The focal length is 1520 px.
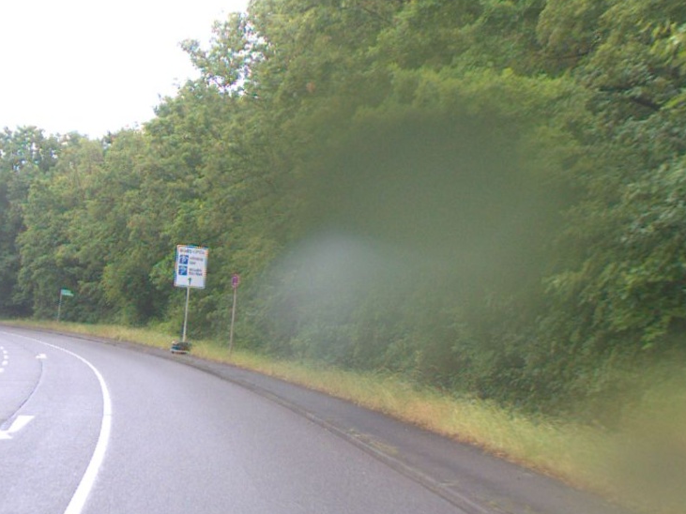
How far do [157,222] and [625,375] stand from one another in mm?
58099

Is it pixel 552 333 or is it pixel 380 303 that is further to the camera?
pixel 380 303

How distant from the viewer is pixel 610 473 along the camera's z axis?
13.8 meters

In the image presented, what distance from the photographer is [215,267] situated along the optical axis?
7326 centimetres

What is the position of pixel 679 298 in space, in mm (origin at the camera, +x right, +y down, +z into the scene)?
(4101, 493, 18731)

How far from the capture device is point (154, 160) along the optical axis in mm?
75933

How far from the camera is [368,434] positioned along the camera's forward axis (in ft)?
65.2

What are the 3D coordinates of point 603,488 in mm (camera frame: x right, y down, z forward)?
(2320, 1973, 13596)

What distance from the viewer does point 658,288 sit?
1888 centimetres

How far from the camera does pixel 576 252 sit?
70.9 ft

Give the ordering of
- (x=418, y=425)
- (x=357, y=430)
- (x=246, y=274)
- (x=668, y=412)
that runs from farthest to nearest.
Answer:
(x=246, y=274)
(x=418, y=425)
(x=357, y=430)
(x=668, y=412)

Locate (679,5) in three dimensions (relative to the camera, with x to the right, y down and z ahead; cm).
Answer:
(442, -315, 2036)

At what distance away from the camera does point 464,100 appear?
21.3 m

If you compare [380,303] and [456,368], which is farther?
[380,303]

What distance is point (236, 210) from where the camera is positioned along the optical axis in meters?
64.7

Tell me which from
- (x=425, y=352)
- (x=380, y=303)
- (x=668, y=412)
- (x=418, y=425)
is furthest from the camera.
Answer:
(x=380, y=303)

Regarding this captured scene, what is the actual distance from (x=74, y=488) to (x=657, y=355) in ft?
33.1

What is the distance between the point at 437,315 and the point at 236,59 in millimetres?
37964

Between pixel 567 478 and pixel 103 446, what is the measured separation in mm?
6243

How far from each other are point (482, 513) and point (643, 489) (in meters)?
1.42

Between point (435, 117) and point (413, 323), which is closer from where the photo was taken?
point (435, 117)

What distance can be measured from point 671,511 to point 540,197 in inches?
475

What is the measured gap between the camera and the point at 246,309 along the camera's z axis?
59755mm
